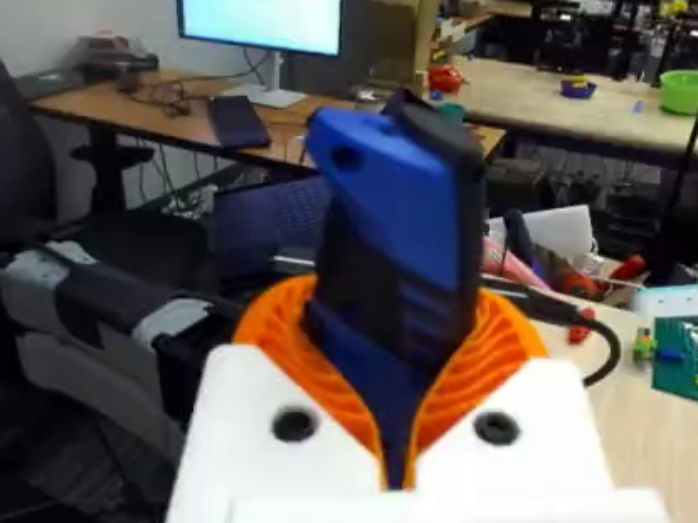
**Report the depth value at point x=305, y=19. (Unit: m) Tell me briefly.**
1.84 m.

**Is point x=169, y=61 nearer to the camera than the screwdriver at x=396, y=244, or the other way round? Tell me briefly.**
The screwdriver at x=396, y=244 is closest.

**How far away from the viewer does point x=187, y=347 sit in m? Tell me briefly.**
The depth is 0.41 m.

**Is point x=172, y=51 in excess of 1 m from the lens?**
Yes.

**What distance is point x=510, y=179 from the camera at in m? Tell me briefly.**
Its depth is about 2.78 m.

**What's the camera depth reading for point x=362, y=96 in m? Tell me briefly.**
Its depth is about 2.11 m.

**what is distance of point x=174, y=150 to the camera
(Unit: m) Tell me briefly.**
Point x=174, y=150 sits about 3.03 m away.

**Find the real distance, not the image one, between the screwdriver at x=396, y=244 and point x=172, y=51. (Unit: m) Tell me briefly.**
approx 2.93 m

